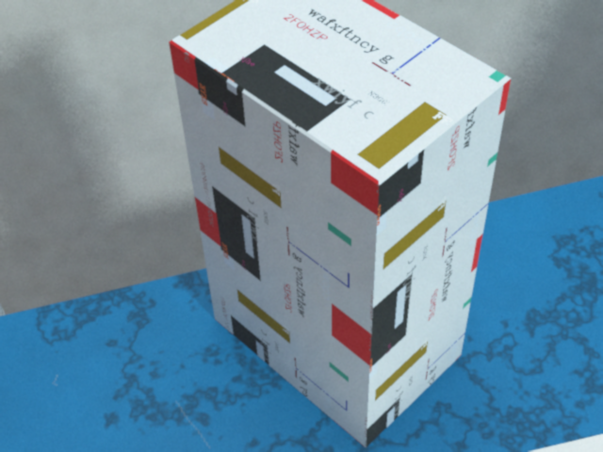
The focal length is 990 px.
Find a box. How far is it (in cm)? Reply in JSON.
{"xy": [339, 193], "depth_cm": 30.4}
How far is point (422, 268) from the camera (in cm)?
34.6
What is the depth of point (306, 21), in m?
0.332
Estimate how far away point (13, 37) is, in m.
0.659
